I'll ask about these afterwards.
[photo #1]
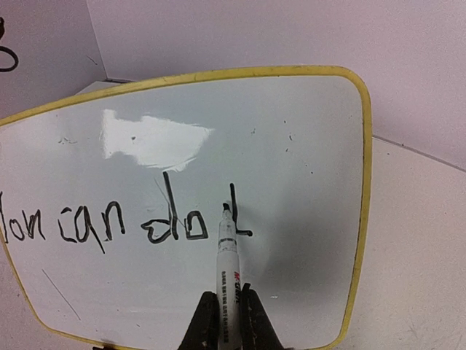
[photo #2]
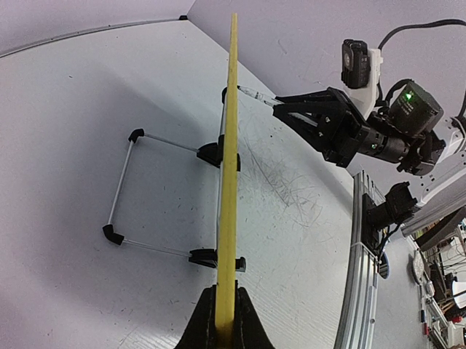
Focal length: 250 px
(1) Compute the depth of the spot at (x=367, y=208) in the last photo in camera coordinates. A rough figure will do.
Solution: Estimated at 59 cm.
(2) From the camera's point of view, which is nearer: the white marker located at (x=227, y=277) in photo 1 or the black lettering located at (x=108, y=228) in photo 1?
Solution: The white marker is nearer.
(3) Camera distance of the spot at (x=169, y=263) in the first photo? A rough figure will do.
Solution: About 15 cm from the camera.
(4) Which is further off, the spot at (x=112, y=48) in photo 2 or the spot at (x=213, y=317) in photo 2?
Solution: It's the spot at (x=112, y=48) in photo 2.
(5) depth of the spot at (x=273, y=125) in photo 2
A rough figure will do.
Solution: Estimated at 56 cm.
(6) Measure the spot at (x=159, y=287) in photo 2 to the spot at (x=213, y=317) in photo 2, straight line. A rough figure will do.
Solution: 20 cm or so.
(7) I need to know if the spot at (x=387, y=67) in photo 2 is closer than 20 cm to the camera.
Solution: No.
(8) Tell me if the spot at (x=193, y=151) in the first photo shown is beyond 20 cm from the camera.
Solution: No.
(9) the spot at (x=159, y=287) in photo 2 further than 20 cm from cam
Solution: Yes.
